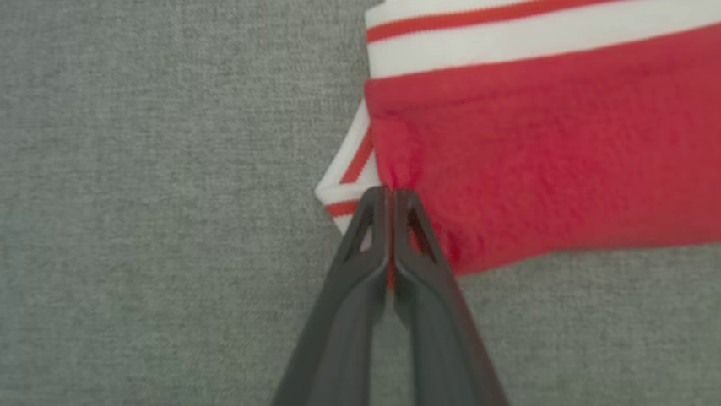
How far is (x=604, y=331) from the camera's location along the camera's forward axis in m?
0.101

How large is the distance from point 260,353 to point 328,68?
0.247 feet

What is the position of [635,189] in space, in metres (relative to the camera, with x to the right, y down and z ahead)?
(0.067, -0.003, 0.097)

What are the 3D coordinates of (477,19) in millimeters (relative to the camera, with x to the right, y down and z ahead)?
(30, -47, 101)

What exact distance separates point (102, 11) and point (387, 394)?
0.423 feet

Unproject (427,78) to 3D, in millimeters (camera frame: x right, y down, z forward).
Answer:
(17, -31, 101)

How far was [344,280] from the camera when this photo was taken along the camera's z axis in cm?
7.6

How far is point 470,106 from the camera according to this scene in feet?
0.328

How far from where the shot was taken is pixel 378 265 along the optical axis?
0.258ft

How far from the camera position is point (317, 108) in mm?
107

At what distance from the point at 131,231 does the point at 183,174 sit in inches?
0.79

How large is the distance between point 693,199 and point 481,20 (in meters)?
0.069

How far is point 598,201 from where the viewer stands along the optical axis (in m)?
0.098

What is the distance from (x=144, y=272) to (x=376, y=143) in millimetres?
68

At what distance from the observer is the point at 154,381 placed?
0.108 metres

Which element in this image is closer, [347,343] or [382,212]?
[347,343]

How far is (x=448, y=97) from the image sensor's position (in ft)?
0.328

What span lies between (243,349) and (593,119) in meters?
0.105

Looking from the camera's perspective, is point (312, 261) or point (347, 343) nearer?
point (347, 343)

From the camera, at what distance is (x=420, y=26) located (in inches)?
4.03
